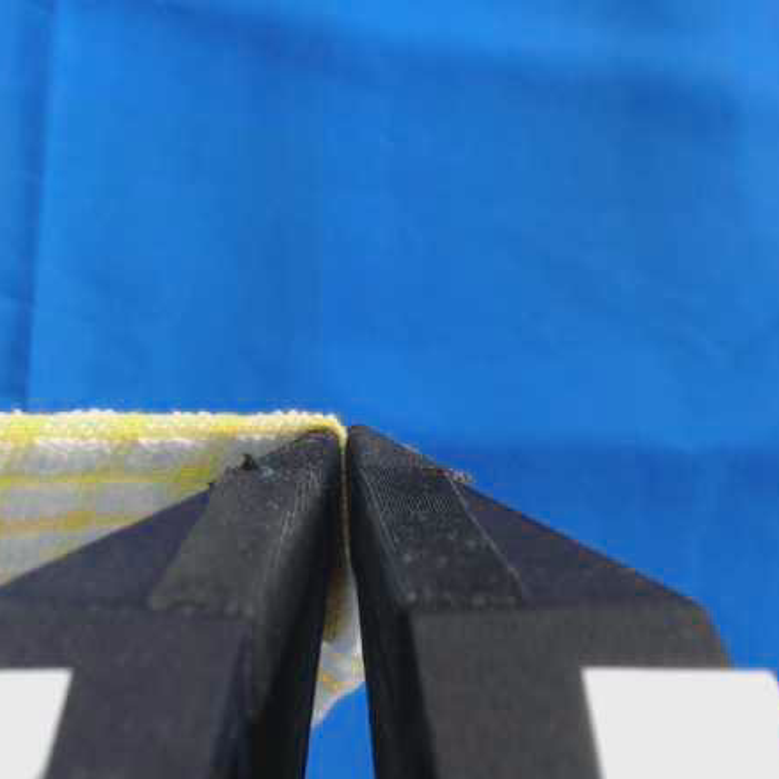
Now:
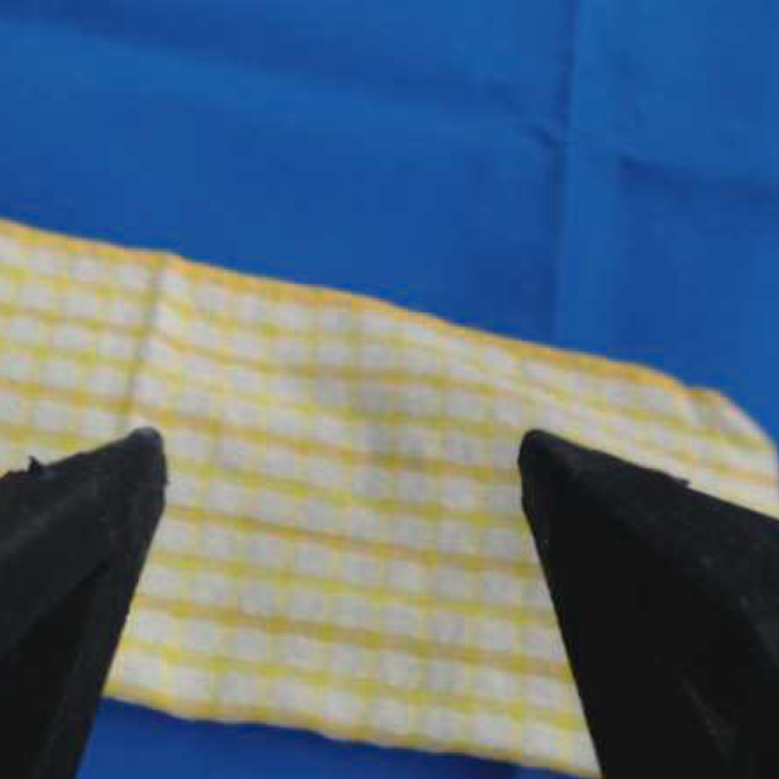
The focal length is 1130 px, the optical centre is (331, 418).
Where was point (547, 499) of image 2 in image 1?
on the gripper
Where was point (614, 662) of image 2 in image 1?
on the gripper
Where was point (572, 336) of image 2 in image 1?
hidden
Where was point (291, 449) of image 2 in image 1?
out of view
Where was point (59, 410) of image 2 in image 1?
out of view
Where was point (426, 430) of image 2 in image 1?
out of view
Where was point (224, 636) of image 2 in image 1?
out of view
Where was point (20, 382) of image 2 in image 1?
out of view
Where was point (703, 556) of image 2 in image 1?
on the gripper
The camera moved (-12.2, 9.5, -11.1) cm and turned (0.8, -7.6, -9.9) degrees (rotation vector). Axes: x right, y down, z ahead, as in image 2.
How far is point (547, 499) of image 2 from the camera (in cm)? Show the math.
Match in image 1: it moves with the camera, so can't triangulate
Estimated depth ≈ 15.1 cm
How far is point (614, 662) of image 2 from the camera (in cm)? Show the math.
Match in image 1: it moves with the camera, so can't triangulate
Estimated depth ≈ 13.4 cm
